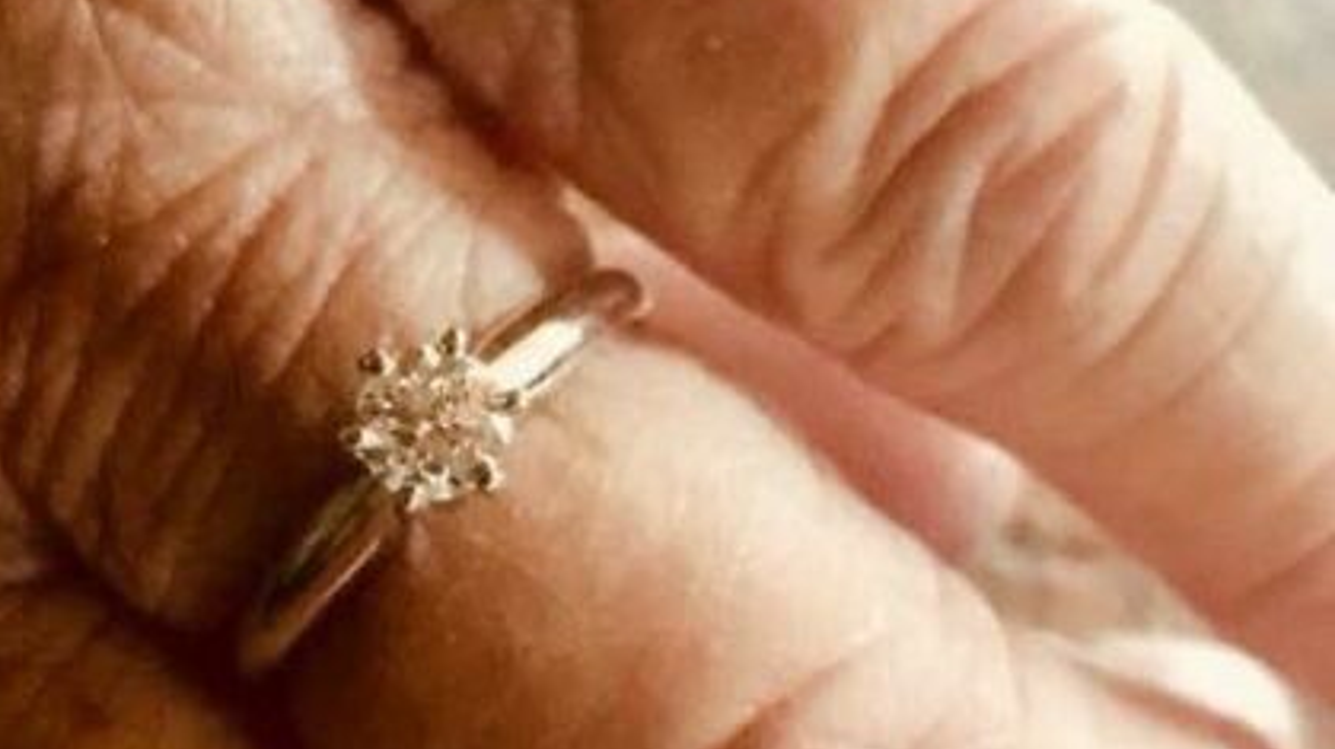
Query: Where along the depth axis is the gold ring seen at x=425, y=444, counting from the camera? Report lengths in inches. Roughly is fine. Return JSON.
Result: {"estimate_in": 7}
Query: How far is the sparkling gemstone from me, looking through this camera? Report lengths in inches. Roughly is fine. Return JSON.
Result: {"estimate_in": 7}
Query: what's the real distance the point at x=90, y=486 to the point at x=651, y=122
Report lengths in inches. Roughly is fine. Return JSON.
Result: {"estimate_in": 1}
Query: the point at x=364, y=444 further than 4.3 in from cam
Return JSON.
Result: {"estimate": true}
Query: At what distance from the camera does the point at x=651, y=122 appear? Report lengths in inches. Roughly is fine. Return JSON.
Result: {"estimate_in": 8}
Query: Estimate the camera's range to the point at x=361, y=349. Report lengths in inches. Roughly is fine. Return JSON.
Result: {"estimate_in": 7}
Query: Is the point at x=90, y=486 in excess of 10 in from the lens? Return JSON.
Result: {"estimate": false}
